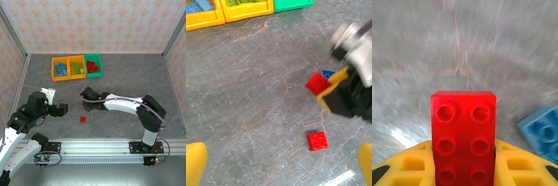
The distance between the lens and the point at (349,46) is 183mm.
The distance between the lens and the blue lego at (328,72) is 349mm.
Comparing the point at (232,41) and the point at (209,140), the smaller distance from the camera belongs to the point at (209,140).
